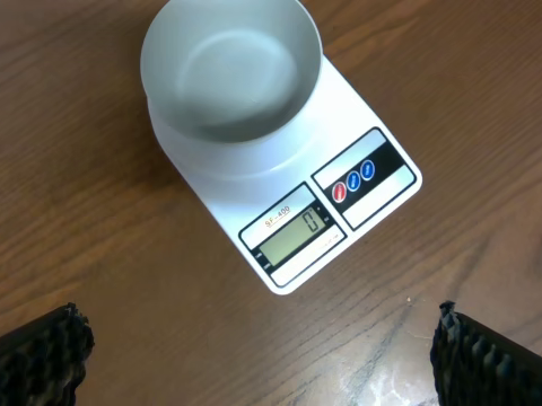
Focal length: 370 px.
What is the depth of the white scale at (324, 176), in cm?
29.7
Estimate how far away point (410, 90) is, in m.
0.317
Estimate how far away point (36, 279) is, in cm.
30.6
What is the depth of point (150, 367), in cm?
29.2
